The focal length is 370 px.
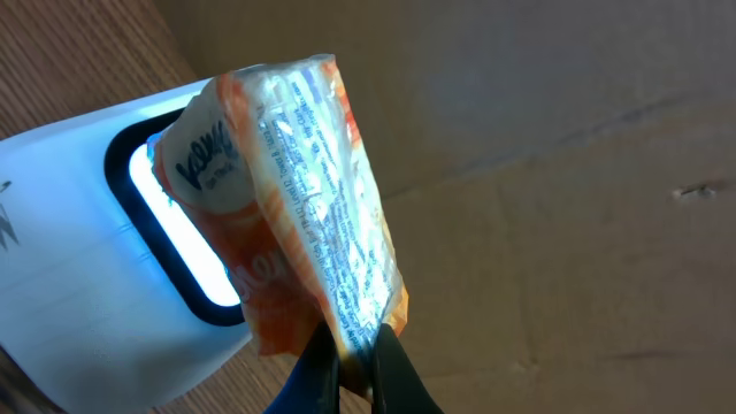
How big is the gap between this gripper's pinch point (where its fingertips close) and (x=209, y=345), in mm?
55

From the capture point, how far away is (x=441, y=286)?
0.812 ft

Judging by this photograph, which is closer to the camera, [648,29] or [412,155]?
[648,29]

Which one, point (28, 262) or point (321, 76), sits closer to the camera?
point (321, 76)

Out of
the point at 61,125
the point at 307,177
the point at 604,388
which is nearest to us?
the point at 307,177

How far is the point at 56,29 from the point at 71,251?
4.98 inches

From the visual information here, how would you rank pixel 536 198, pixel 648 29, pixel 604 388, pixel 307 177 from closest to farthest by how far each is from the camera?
pixel 307 177, pixel 648 29, pixel 536 198, pixel 604 388

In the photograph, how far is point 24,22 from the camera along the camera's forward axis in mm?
156

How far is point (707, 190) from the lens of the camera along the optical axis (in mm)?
172

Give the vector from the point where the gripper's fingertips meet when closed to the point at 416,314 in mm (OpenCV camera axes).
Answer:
(37, 42, 169)

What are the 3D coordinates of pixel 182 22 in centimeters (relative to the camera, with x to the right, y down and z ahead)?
(-11.2, -11.2, 22.6)

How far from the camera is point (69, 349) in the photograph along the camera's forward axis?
11.4 cm

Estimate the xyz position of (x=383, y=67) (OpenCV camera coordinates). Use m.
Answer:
(0.010, -0.075, 0.201)

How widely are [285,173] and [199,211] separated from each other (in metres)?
0.022

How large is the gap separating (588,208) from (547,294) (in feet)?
0.197

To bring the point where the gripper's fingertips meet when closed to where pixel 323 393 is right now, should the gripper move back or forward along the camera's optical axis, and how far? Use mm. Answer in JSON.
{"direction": "back", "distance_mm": 35}

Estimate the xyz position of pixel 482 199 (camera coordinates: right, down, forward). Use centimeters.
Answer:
(6.7, -0.3, 21.3)

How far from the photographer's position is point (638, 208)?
0.186 meters

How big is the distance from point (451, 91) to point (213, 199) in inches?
6.08

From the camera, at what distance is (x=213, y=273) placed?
119mm

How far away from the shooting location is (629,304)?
20.8 cm

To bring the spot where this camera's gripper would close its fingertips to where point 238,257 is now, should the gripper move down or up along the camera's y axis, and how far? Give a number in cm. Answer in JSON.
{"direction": "up", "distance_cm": 2.4}

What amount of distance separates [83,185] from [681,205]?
0.797ft

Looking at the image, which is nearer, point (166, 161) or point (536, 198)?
point (166, 161)

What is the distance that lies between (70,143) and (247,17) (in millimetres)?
148

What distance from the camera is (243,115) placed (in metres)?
0.063

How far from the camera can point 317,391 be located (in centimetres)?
6.0
